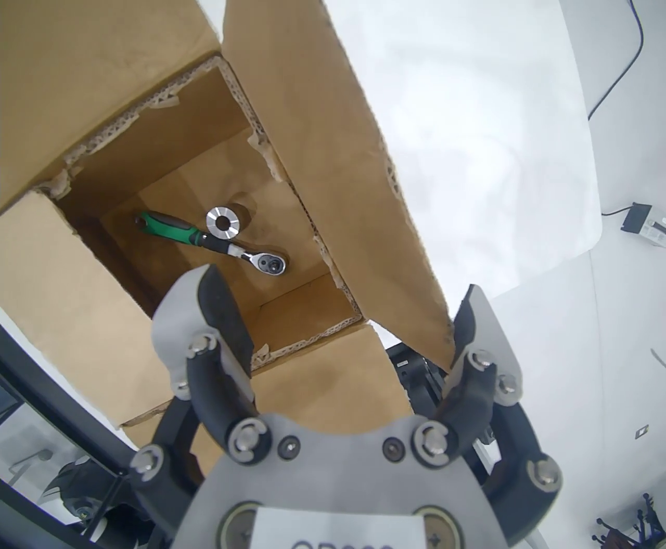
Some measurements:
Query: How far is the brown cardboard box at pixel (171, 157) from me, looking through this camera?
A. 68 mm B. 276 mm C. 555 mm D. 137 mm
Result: B. 276 mm
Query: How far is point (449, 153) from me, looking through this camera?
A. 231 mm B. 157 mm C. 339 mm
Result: C. 339 mm
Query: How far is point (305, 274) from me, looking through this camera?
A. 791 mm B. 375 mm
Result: B. 375 mm
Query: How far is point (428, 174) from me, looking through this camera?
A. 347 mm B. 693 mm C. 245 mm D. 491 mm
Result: A. 347 mm
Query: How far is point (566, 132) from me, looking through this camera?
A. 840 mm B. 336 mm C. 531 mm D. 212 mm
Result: B. 336 mm
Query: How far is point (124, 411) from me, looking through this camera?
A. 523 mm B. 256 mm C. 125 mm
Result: B. 256 mm
